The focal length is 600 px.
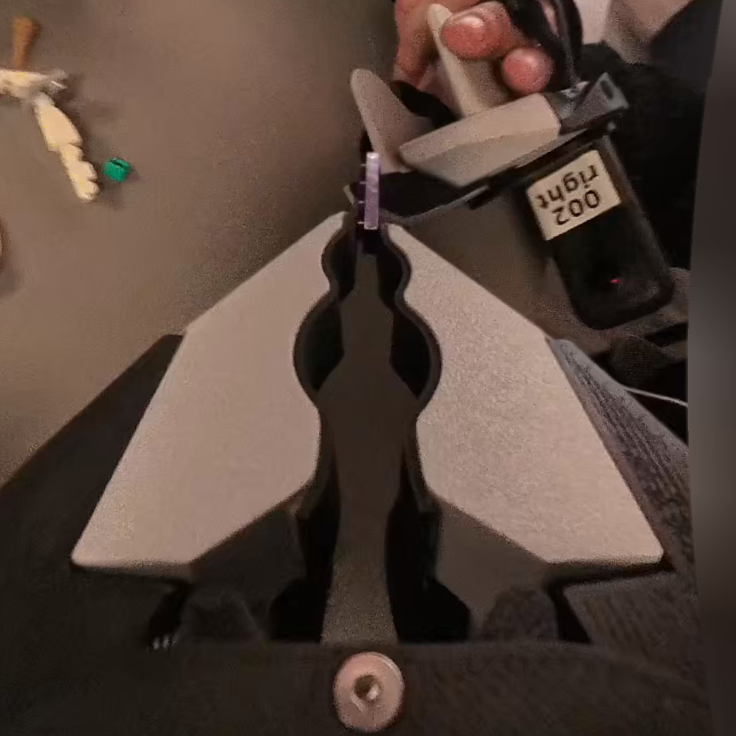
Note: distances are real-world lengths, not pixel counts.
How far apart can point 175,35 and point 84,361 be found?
0.562 feet

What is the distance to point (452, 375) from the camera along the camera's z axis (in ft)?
0.295

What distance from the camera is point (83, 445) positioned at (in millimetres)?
80

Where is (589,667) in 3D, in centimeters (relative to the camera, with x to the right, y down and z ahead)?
(1.9, 2.5, 5.6)

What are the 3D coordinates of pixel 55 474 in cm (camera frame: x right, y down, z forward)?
(-3.8, 1.2, 7.6)

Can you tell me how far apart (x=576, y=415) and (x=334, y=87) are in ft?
0.968

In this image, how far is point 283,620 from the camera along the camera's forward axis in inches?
9.43

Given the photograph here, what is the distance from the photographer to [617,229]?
26.7 centimetres

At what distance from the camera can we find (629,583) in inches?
2.60

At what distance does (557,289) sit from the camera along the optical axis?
37.1 centimetres

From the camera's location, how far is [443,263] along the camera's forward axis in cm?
11.6

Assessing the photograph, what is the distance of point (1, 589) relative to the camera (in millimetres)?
65

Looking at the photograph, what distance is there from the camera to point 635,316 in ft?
0.879

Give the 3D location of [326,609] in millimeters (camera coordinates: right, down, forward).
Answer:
(-15, 91, 249)
